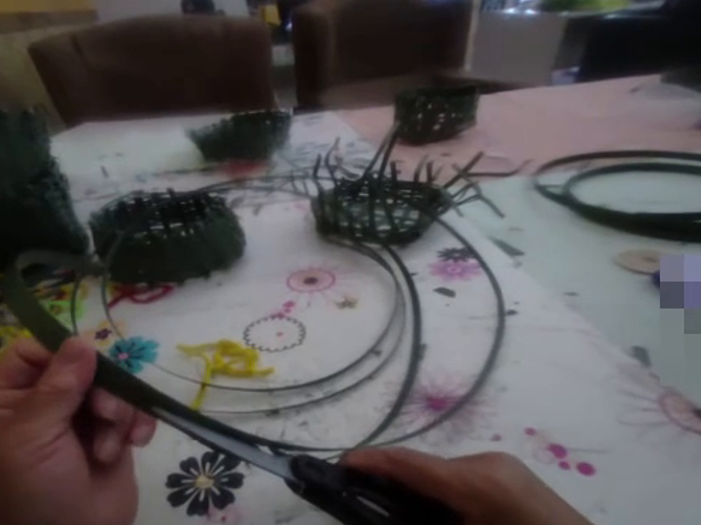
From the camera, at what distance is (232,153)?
81.5 cm

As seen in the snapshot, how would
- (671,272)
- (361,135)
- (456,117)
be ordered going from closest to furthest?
(671,272)
(456,117)
(361,135)

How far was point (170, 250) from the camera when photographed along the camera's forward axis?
43.2 centimetres

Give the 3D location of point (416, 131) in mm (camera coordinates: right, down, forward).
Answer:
(115, -317, 850)

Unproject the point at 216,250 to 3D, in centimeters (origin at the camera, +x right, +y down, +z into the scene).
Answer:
(-14.8, -1.7, 47.0)

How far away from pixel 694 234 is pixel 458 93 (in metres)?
0.49

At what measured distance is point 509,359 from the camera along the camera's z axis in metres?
0.36

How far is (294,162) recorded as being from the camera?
81.8cm

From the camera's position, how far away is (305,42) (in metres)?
1.52

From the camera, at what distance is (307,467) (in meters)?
0.20

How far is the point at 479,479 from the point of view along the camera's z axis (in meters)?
0.19

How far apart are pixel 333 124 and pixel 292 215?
0.52 meters

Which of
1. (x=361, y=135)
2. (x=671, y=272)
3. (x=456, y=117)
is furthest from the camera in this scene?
(x=361, y=135)

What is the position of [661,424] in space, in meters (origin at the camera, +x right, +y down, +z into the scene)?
(0.203, 0.142, 0.312)

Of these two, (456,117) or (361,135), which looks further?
(361,135)

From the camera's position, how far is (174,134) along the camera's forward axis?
983 mm

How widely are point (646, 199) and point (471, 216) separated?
22.7 cm

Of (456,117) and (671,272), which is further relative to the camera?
(456,117)

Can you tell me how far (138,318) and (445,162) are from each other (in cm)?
60.9

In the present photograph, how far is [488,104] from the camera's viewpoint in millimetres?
1092

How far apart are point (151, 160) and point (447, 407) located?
0.82 m

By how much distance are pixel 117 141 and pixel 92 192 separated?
314mm
